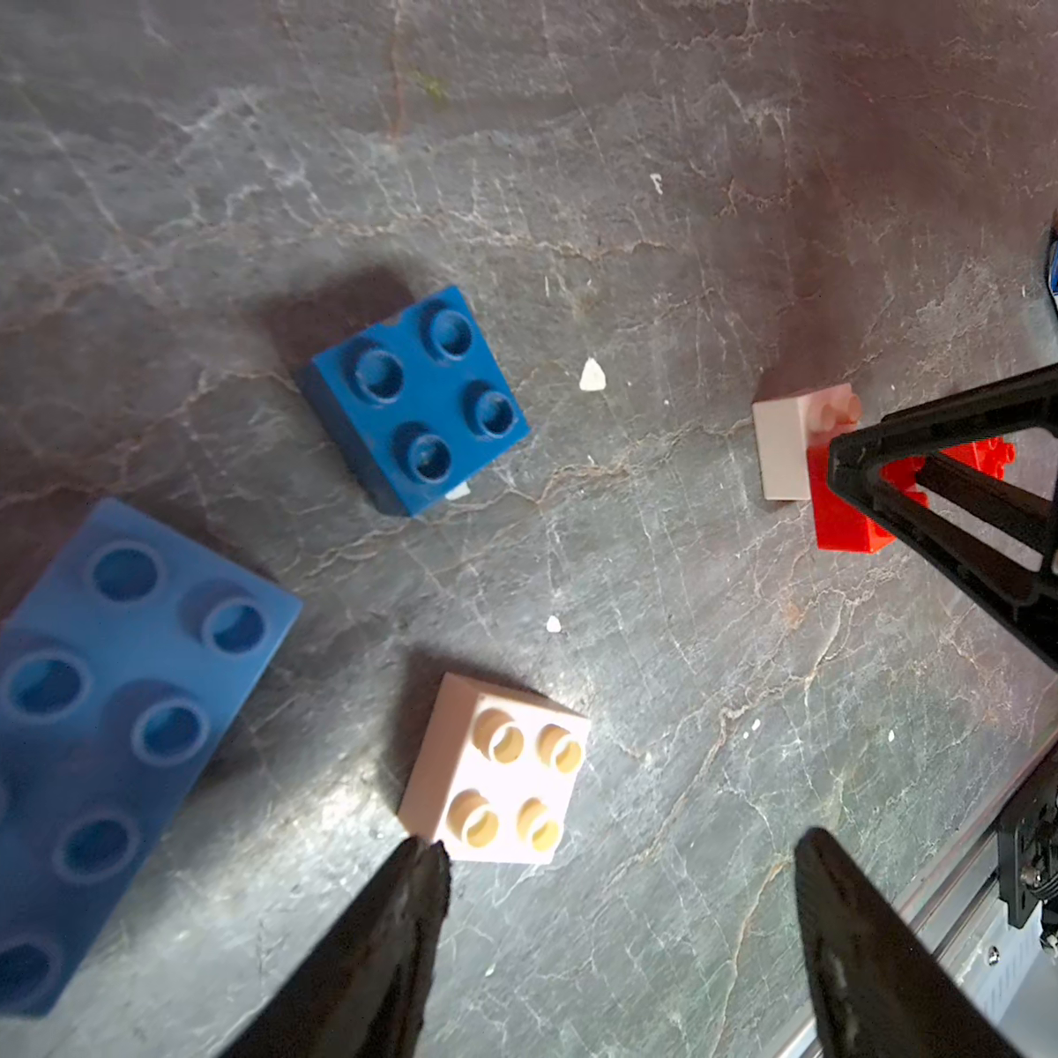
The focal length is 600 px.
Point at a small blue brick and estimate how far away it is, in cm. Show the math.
Pixel: (416, 398)
Opposite edges: (340, 449), (497, 365)
Span in pixels = √((497 − 340)² + (449 − 365)²) = 178 px
True span ≈ 3.4 cm
Distance from the camera = focal length × true span / span in pixels = 600 × 3.4 / 178 = 11.5 cm
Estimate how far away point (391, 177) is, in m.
0.127
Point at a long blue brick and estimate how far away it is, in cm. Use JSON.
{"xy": [21, 761], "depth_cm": 8.0}
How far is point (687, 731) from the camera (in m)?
0.191
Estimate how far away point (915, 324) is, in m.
0.274
